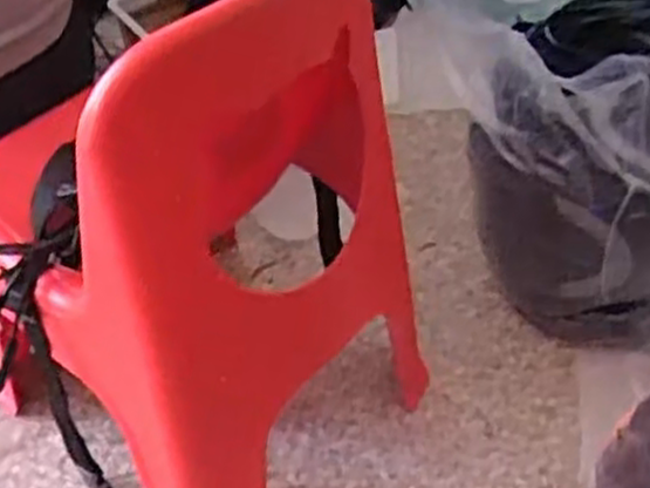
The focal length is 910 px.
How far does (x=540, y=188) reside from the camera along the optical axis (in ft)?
3.307

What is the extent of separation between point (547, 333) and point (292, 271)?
1.156 ft

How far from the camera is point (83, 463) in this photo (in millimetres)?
981

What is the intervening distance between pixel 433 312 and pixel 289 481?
0.974 feet

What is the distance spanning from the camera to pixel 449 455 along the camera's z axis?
1033 millimetres

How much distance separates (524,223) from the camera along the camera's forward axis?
1073 mm

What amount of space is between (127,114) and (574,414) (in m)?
0.652

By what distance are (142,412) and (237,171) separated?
0.794 feet

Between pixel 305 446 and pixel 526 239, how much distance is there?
348mm

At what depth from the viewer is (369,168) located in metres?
0.840

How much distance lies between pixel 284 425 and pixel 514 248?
1.133 feet

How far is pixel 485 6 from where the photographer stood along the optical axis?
1315mm

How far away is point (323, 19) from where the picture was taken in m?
0.688

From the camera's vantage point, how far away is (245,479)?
2.993 feet

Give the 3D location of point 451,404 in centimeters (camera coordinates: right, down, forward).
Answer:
(14.4, 18.1, 107.5)

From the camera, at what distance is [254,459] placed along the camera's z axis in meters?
0.914

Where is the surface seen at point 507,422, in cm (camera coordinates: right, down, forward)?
(20.4, 19.7, 105.4)

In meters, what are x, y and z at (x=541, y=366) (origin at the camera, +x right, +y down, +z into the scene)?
(0.256, 0.142, 1.111)
